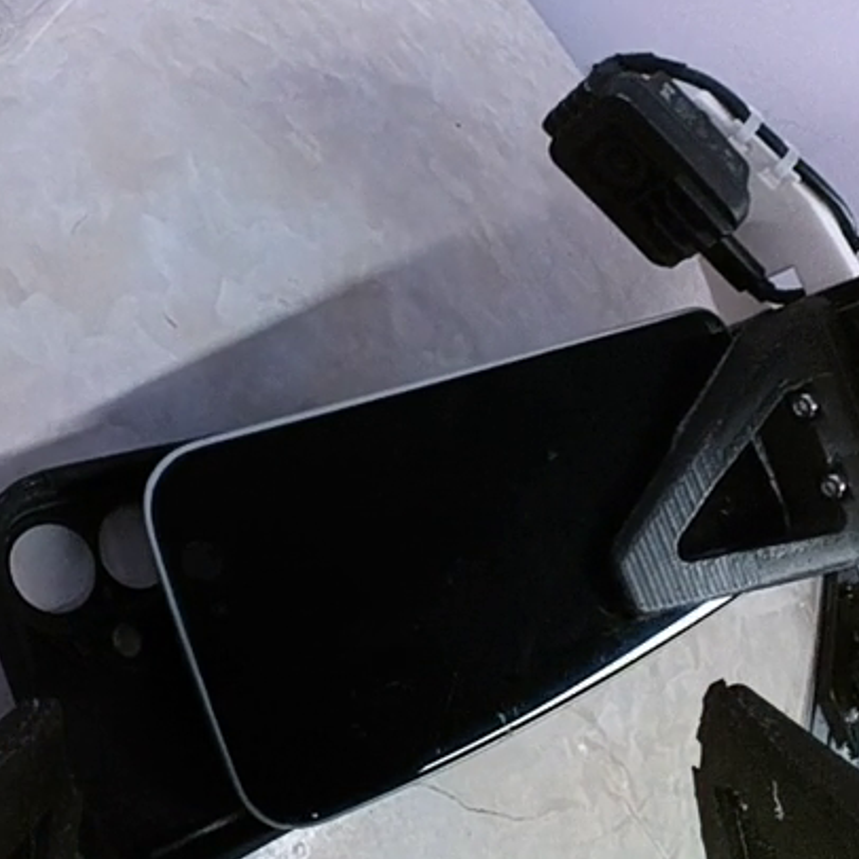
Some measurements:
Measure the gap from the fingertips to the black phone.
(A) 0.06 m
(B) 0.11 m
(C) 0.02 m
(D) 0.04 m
D

